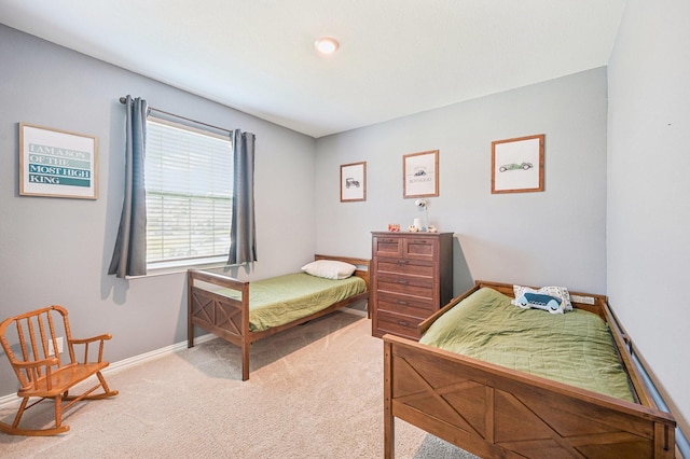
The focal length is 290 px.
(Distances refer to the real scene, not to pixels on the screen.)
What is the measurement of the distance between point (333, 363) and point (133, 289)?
76.0 inches

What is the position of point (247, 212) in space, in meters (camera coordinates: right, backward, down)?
(-1.15, -3.39, -0.20)

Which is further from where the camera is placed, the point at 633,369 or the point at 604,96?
the point at 604,96

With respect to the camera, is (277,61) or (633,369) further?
(277,61)

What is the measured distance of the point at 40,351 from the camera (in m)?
2.11

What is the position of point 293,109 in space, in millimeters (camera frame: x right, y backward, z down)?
(-602, -3385, -1414)

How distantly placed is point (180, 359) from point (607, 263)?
3.89m

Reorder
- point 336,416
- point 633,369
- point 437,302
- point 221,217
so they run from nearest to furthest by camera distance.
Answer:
point 633,369 → point 336,416 → point 437,302 → point 221,217

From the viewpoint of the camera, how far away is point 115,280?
8.18 feet

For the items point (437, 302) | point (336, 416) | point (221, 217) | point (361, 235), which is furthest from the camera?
point (361, 235)

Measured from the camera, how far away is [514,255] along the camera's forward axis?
289 centimetres

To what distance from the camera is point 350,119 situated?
145 inches

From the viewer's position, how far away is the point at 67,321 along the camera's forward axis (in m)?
2.08

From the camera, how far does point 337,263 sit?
396cm

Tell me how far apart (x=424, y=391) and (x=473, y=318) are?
100cm

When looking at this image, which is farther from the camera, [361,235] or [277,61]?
[361,235]

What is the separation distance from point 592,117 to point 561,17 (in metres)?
1.06

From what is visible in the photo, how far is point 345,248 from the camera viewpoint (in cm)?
418

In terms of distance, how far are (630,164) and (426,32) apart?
1.52 meters

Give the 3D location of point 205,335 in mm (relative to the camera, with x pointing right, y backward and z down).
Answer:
(-1510, -3111, 1148)

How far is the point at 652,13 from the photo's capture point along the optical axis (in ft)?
4.28

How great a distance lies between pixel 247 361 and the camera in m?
2.37

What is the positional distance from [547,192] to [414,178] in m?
1.36
